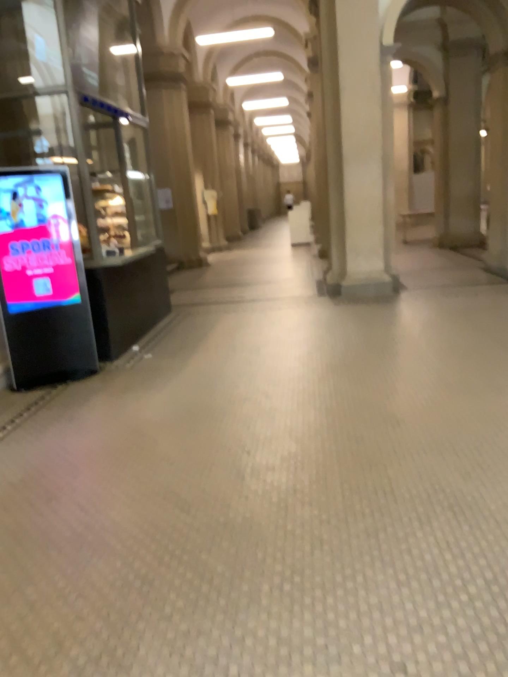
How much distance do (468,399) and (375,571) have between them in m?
1.99

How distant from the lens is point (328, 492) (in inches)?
110

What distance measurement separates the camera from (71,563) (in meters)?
2.39

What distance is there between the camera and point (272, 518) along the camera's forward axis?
2.61 m

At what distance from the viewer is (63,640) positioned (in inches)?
77.3

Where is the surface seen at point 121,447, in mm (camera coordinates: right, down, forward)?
(-831, 689, 3529)

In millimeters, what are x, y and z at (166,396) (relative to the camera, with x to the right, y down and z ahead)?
(-681, 464, 4363)

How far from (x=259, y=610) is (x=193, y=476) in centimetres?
113

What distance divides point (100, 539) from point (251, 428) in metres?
1.33

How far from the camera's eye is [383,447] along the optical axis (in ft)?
10.6

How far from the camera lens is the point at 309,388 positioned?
168 inches

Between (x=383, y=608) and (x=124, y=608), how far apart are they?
0.94 m

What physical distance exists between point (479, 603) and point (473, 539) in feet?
1.27

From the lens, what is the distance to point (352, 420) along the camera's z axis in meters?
3.62

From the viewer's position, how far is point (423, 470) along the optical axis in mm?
2912

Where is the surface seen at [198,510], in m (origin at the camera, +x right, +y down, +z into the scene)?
(-0.27, 0.84, 2.73)

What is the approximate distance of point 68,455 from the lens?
3477 mm
